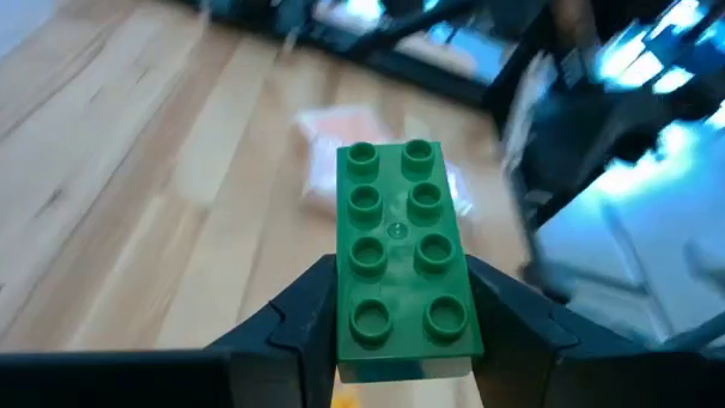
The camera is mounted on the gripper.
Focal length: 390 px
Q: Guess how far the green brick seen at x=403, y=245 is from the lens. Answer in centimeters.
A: About 9.7 cm from the camera.
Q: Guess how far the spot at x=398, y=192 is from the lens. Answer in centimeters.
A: About 10.7 cm from the camera.
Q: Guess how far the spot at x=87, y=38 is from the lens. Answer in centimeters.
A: About 39.3 cm from the camera.
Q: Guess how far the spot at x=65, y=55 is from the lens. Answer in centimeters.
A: About 36.8 cm from the camera.
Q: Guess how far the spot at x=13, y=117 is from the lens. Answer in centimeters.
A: About 30.7 cm from the camera.
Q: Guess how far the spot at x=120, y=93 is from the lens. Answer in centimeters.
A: About 36.1 cm from the camera.
